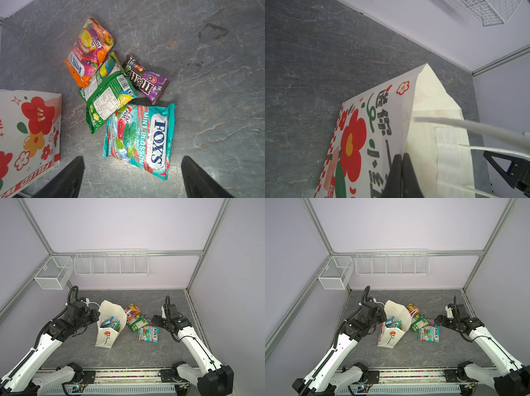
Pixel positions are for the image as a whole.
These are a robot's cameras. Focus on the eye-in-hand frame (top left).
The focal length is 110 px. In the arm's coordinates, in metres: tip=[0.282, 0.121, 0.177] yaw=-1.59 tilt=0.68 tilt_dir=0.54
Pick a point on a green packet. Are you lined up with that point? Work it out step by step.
Green packet: at (108, 98)
Spot straight below the gripper: (158, 132)
Gap right in the picture ≈ -0.103 m
Gap up in the picture ≈ 0.064 m
Picture right, in the arm's axes = (cos(yaw), sin(yaw)) = (cos(-1.59), sin(-1.59)) = (-0.019, -1.000)
Picture up, in the arm's axes = (-sin(yaw), cos(yaw)) = (1.000, -0.019)
Move = gap right × picture right + gap up × picture up = -0.103 × (-0.019, -1.000) + 0.064 × (1.000, -0.019) = (0.066, 0.102) m
New position = tip + move = (0.282, 0.121) + (0.066, 0.102) = (0.348, 0.223) m
Distance to move = √(0.066² + 0.102²) = 0.121 m
Lined up (within 0.02 m)? 0.121 ≥ 0.02, so no
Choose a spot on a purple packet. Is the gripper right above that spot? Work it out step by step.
Purple packet: at (145, 79)
Spot straight below the gripper: (158, 132)
Gap right in the picture ≈ -0.026 m
Gap up in the picture ≈ 0.100 m
Picture right, in the arm's axes = (cos(yaw), sin(yaw)) = (cos(-1.59), sin(-1.59)) = (-0.019, -1.000)
Picture up, in the arm's axes = (-sin(yaw), cos(yaw)) = (1.000, -0.019)
Move = gap right × picture right + gap up × picture up = -0.026 × (-0.019, -1.000) + 0.100 × (1.000, -0.019) = (0.100, 0.024) m
New position = tip + move = (0.282, 0.121) + (0.100, 0.024) = (0.382, 0.145) m
Distance to move = √(0.100² + 0.024²) = 0.103 m
Lined up (within 0.02 m)? 0.103 ≥ 0.02, so no
